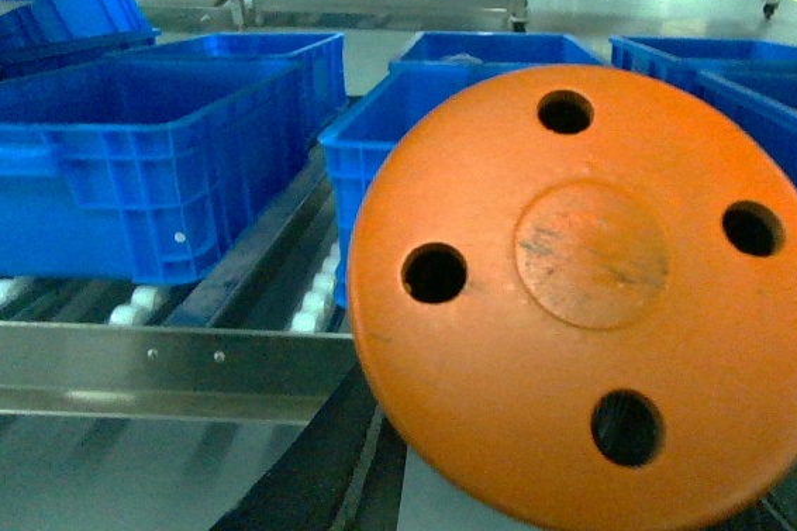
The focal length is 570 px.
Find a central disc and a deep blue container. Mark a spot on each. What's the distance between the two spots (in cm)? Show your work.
Central disc: at (589, 242), depth ≈ 7.8 cm
Deep blue container: at (138, 164), depth ≈ 50.9 cm
Offset across the image ≈ 31.2 cm
Depth offset = 50.9 - 7.8 = 43.1 cm
Distance = √(offset across the image² + depth offset²) = √(31.2² + 43.1²) = 53.2 cm
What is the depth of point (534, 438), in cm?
7.1
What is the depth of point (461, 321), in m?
0.08
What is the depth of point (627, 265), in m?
0.08
